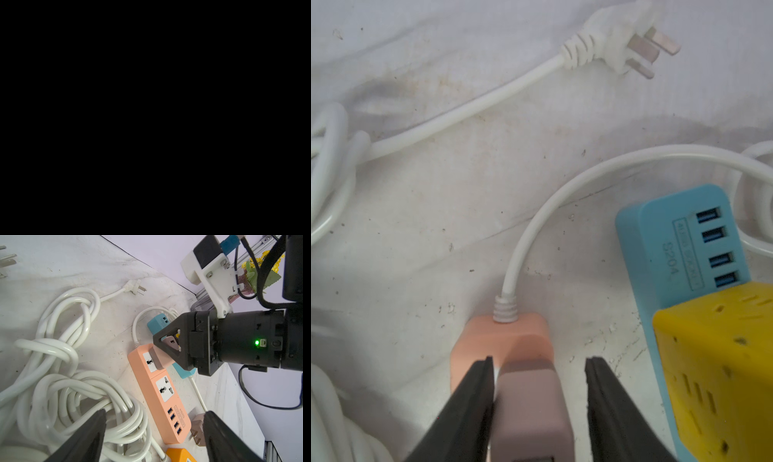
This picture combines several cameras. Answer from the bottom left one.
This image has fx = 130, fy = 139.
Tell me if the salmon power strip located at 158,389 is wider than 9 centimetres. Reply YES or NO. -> NO
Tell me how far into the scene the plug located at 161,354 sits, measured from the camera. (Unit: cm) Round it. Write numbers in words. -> twenty-two centimetres
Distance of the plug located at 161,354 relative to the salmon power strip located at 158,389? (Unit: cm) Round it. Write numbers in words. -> five centimetres
